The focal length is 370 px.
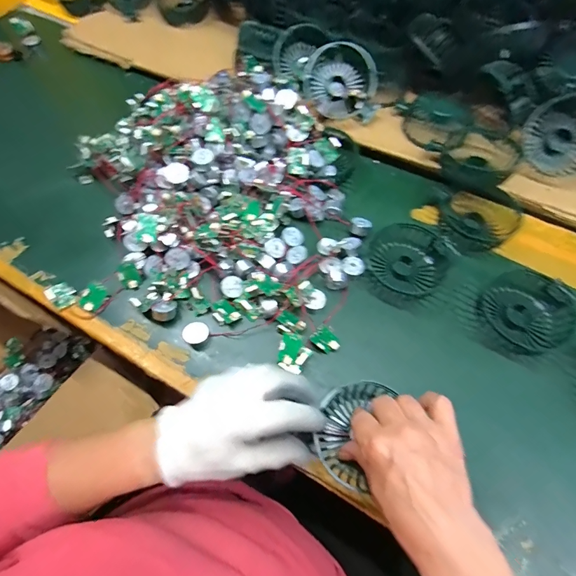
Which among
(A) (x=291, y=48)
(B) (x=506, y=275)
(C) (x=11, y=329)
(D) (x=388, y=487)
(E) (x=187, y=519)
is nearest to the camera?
(D) (x=388, y=487)

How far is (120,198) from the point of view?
444 millimetres

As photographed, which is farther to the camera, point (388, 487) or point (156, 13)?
point (156, 13)

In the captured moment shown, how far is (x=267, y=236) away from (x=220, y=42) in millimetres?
451

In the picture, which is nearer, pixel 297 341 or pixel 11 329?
pixel 297 341

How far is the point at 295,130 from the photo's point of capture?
0.477 metres

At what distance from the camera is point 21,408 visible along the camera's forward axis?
53.4 cm

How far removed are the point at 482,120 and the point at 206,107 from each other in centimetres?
37.0

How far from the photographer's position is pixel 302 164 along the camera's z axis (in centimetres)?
44.3

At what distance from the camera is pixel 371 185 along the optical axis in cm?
48.3

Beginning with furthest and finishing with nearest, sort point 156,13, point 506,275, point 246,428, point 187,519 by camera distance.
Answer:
1. point 156,13
2. point 506,275
3. point 187,519
4. point 246,428

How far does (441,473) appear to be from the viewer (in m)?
0.243

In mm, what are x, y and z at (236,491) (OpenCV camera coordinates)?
(-55, 214, 388)

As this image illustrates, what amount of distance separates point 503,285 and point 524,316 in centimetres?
3.9

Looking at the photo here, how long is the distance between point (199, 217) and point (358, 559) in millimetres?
480

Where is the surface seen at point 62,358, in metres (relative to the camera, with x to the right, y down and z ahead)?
(-0.360, 0.112, 0.587)

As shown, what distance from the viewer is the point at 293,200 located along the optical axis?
451mm

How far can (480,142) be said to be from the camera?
46.7 cm

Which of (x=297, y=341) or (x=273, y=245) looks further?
(x=273, y=245)

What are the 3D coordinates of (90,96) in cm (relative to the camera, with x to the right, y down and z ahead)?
(-34.2, -33.2, 63.7)

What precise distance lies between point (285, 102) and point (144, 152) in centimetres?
18.3

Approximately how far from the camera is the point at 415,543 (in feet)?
0.749

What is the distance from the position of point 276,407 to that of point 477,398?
28.3cm
